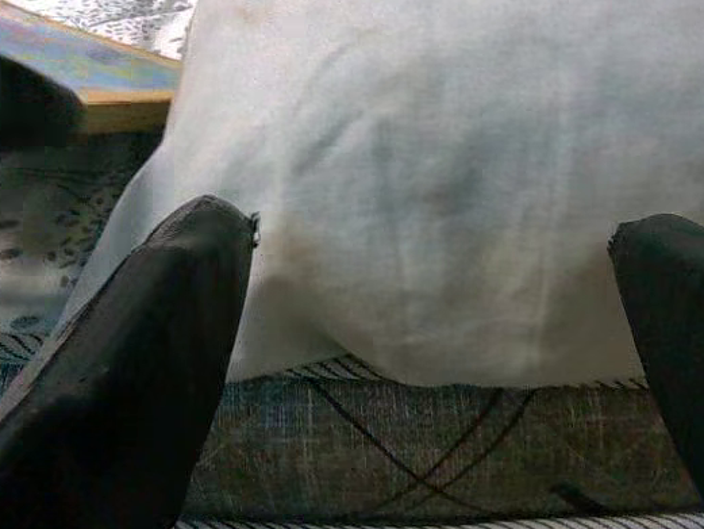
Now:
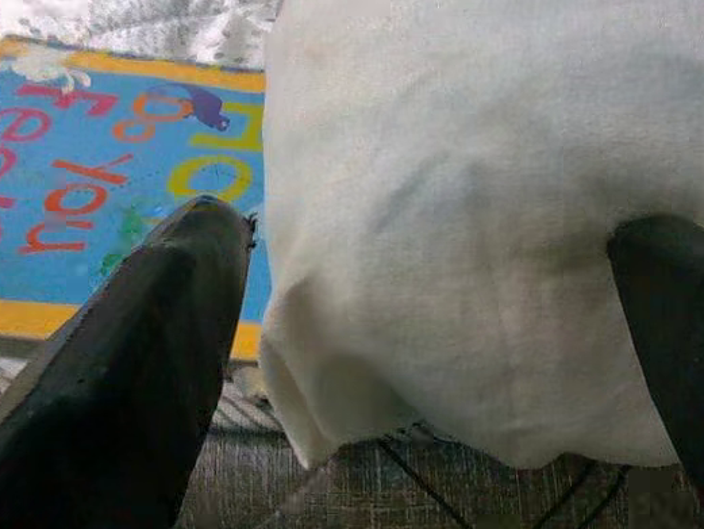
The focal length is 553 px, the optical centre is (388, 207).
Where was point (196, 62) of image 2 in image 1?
[160, 56]
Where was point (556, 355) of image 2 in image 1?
[443, 280]
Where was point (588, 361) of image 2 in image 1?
[469, 286]
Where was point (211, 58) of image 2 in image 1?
[174, 52]
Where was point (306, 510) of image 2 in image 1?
[247, 442]
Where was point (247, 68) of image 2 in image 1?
hidden
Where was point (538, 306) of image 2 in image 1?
[427, 239]
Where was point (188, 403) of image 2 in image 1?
on the gripper
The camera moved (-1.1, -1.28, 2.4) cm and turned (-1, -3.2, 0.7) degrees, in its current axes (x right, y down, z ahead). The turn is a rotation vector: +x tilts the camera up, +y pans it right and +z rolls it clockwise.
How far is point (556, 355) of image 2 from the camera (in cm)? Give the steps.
In image 1: (443, 280)
Lens distortion: small
Without the rotation = (443, 280) rotated by (1, 3.2, -0.7) degrees = (475, 270)
Disparity in y = 270 - 355 = -85 px
Pixels from centre = 270 - 207 = 63 px
Depth = (focal length × move down - pixels from centre × move ahead) / disparity = (553 × (-1.28) - 63 × 2.4) / (-85) = (-707.84 - 151.2) / (-85) = -859.04 / (-85) = 10.1 cm
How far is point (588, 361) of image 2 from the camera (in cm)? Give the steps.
In image 1: (469, 286)
Lens distortion: small
Without the rotation = (469, 286) rotated by (1, 3.2, -0.7) degrees = (502, 276)
Disparity in x = 502 - 588 = -86 px
Pixels from centre = 502 - 388 = 114 px
Depth = (focal length × move right - pixels from centre × move ahead) / disparity = (553 × (-1.1) - 114 × 2.4) / (-86) = (-608.3 - 273.6) / (-86) = -881.9 / (-86) = 10.3 cm
